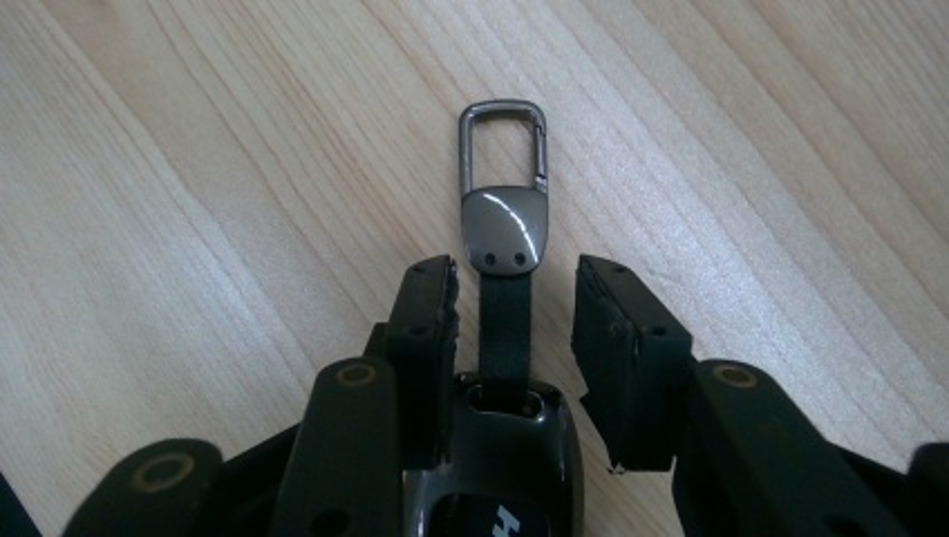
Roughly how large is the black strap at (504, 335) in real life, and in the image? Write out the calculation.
True size ≈ 2.9 cm
Opposite edges: (504, 278), (504, 410)
Apparent size = 410 − 278 = 132 px
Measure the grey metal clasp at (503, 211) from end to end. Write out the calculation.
True size ≈ 4.2 cm
Opposite edges: (503, 101), (503, 274)
Apparent size = 274 − 101 = 173 px
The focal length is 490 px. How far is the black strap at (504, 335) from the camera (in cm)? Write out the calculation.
Depth = focal length × true size ÷ apparent size = 490 × 2.9 ÷ 132 = 10.8 cm
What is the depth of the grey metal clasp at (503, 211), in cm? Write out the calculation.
Depth = focal length × true size ÷ apparent size = 490 × 4.2 ÷ 173 = 11.9 cm
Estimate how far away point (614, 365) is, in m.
0.08
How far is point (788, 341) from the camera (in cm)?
11.6
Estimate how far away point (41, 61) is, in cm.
13.2
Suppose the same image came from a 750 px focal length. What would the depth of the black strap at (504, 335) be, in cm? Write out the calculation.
Depth = focal length × true size ÷ apparent size = 750 × 2.9 ÷ 132 = 16.5 cm
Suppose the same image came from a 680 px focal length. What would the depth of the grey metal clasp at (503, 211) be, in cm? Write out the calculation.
Depth = focal length × true size ÷ apparent size = 680 × 4.2 ÷ 173 = 16.5 cm
